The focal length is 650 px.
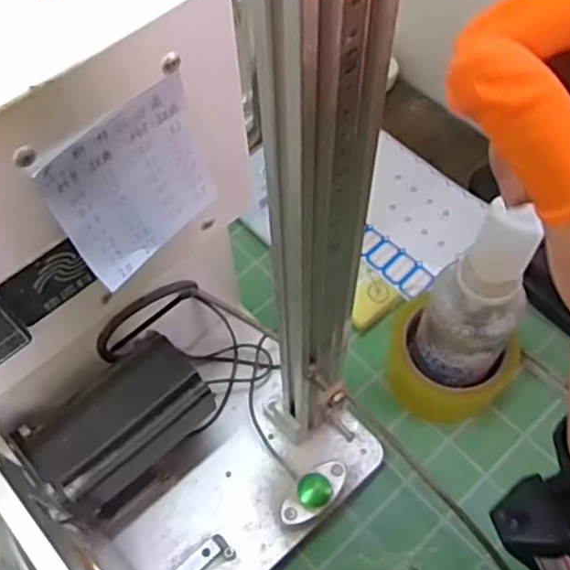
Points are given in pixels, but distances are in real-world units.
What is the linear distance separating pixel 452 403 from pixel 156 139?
326 millimetres

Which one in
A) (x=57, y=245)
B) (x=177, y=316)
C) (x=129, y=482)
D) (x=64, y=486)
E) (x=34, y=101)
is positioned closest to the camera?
(x=34, y=101)

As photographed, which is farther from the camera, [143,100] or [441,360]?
[441,360]

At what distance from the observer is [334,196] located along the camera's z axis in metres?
0.247

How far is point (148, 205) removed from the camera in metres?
0.305

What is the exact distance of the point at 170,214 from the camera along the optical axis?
0.316 meters

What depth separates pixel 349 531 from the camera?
47.7cm

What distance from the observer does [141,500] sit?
1.530ft

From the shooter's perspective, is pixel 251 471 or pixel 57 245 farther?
pixel 251 471

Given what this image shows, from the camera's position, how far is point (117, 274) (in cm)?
30.4

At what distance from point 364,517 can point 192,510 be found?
0.424ft

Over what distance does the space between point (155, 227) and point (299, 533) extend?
0.261 metres

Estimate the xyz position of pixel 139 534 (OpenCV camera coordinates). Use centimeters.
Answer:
(-10.6, 18.1, 46.0)

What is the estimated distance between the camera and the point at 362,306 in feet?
1.827

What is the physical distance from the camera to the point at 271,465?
48.3cm

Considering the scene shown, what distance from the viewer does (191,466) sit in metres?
0.489

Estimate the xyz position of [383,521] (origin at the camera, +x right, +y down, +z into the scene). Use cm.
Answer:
(7.4, 17.9, 48.2)

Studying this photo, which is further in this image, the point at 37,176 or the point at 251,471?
the point at 251,471

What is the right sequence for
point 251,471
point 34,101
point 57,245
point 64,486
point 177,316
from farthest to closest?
point 177,316
point 251,471
point 64,486
point 57,245
point 34,101

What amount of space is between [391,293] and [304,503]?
20.0cm

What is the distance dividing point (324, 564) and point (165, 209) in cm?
29.6

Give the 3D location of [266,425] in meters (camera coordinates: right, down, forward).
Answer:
(-0.014, 0.110, 0.500)

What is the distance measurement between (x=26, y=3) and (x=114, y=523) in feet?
1.142
